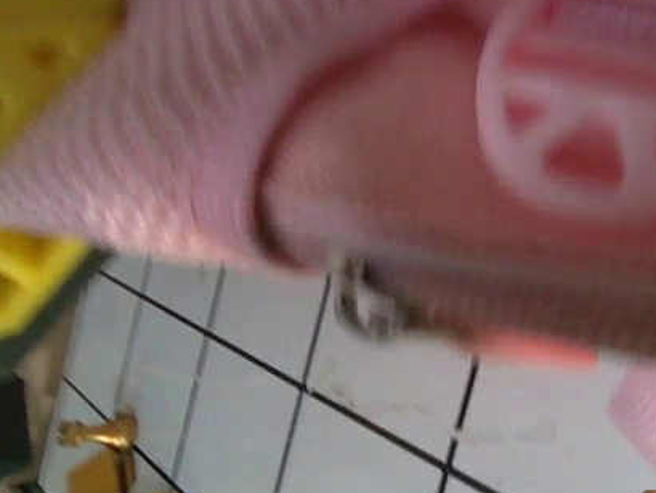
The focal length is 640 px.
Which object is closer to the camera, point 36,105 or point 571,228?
point 571,228

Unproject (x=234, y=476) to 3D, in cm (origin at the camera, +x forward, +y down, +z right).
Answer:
(35.8, 13.0, -5.2)

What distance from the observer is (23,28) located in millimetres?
97

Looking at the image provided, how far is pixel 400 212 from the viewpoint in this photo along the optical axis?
73 millimetres

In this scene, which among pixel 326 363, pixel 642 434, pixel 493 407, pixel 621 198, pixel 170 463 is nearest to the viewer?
pixel 621 198

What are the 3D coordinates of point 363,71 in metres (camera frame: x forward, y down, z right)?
(0.083, -0.022, 0.005)

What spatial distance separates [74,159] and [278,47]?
3.1 centimetres

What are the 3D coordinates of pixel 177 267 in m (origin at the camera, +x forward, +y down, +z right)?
(0.449, 0.015, -0.102)

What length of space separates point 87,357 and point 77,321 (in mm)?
40

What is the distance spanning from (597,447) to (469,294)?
0.166 meters

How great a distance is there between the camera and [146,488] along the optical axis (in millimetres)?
428

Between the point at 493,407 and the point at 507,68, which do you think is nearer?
the point at 507,68

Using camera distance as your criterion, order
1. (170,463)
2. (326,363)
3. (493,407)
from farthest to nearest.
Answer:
(170,463)
(326,363)
(493,407)

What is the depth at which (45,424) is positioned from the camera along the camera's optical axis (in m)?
0.606

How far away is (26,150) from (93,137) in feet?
0.044

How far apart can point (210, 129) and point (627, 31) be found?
52 mm

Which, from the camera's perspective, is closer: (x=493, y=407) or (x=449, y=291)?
(x=449, y=291)

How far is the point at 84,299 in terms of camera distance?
22.08 inches

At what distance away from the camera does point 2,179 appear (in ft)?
0.319

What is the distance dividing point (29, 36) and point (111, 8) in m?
0.015

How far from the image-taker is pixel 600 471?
20.2 centimetres

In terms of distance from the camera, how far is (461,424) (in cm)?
24.9

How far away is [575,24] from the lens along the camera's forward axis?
7.5 cm
